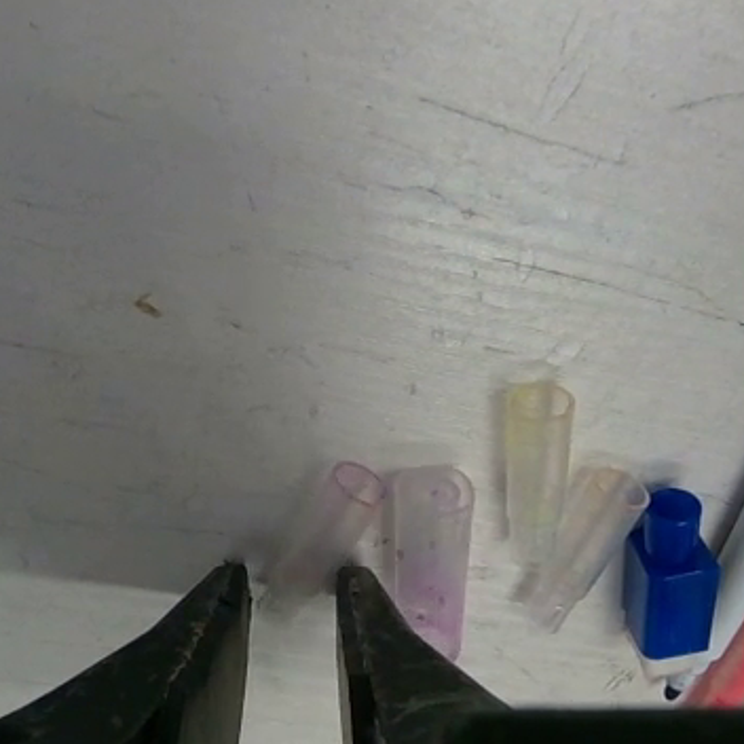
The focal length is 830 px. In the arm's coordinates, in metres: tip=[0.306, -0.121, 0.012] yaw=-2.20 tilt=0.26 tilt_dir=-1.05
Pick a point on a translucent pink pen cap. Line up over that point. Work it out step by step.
Translucent pink pen cap: at (332, 514)
Where the gripper would land: (290, 580)
Error right in the image ≈ 0.008 m
Error up in the image ≈ 0.014 m
Image right, in the arm's axes = (cos(yaw), sin(yaw)) = (cos(-2.20), sin(-2.20)) = (-0.589, -0.808)
Image up, in the arm's axes = (-sin(yaw), cos(yaw)) = (0.808, -0.589)
Move = error right × image right + error up × image up = 0.008 × (-0.589, -0.808) + 0.014 × (0.808, -0.589) = (0.007, -0.015) m
Target = tip + move = (0.306, -0.121) + (0.007, -0.015) = (0.313, -0.136) m
Length of the move = √(0.007² + (-0.015)²) = 0.017 m
Lined up to begin with (within 0.02 m)? 0.017 < 0.02, so yes
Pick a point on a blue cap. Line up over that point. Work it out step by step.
Blue cap: at (671, 575)
Where the gripper would land: (290, 580)
Error right in the image ≈ 0.064 m
Error up in the image ≈ 0.007 m
Image right, in the arm's axes = (cos(yaw), sin(yaw)) = (cos(-2.20), sin(-2.20)) = (-0.589, -0.808)
Image up, in the arm's axes = (-sin(yaw), cos(yaw)) = (0.808, -0.589)
Move = error right × image right + error up × image up = 0.064 × (-0.589, -0.808) + 0.007 × (0.808, -0.589) = (-0.032, -0.056) m
Target = tip + move = (0.306, -0.121) + (-0.032, -0.056) = (0.274, -0.177) m
Length of the move = √((-0.032)² + (-0.056)²) = 0.064 m
Lined up to begin with (within 0.02 m)? 0.064 ≥ 0.02, so no
